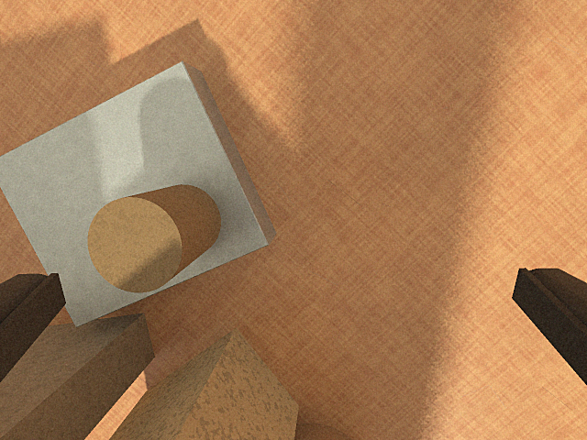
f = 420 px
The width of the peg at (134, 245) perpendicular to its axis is 1.3 inches.
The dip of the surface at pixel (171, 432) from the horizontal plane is 90 degrees.
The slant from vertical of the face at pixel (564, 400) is 90 degrees.
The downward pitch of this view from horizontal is 79 degrees.
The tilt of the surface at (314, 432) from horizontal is 81 degrees.
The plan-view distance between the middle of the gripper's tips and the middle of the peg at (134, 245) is 2.2 inches.
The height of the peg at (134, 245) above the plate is 1.9 inches.
